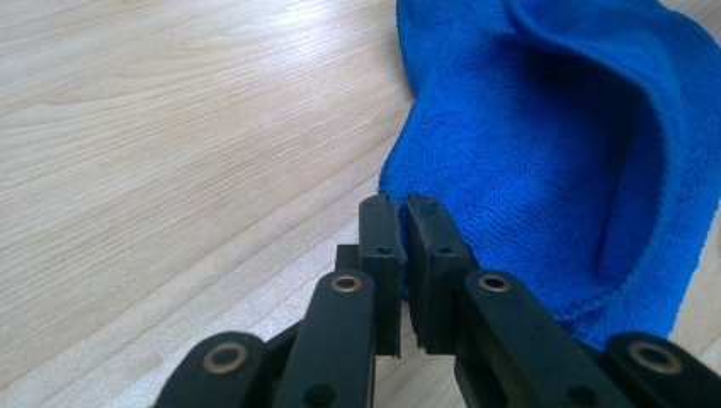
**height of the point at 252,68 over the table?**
0.0 in

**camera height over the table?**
5.0 in

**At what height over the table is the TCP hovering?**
1.1 in

